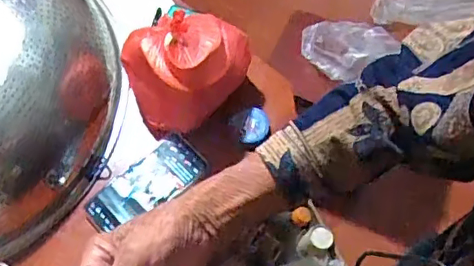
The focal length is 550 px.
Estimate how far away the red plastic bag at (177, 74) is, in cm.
73.2
